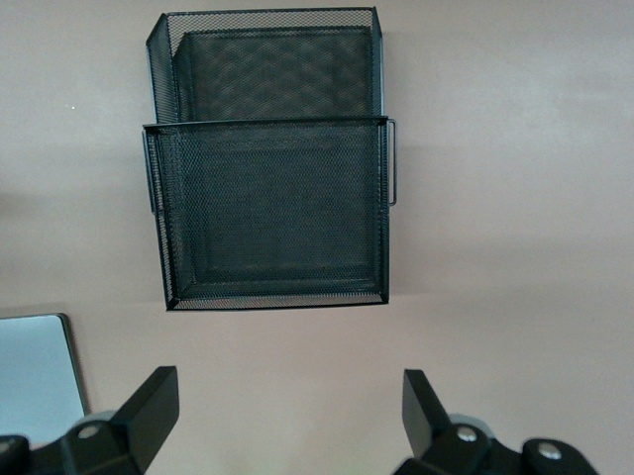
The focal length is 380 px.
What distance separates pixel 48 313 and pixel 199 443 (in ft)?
1.032

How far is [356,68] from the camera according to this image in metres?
0.514

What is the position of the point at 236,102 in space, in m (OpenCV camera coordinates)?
(-0.114, -0.187, 0.521)

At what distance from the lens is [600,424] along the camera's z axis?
2.027 ft

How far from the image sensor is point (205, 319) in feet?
1.908

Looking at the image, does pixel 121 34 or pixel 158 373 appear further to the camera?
pixel 121 34

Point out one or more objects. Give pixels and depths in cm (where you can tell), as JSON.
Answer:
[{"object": "laptop", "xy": [35, 372], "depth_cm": 59.0}, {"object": "basket", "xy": [272, 158]}]

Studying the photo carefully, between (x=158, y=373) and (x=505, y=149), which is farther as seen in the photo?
(x=505, y=149)

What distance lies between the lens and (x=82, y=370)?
0.597 meters

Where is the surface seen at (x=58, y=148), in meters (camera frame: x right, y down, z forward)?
(-0.366, -0.127, 0.533)

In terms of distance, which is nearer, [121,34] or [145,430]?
[145,430]

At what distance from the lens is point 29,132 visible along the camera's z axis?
528 millimetres

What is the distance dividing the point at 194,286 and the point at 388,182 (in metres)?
0.273

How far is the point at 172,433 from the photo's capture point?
620 millimetres

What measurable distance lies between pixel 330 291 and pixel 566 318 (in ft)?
1.297

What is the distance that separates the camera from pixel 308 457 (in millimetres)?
629

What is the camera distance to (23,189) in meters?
0.543

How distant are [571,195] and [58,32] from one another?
0.742 metres
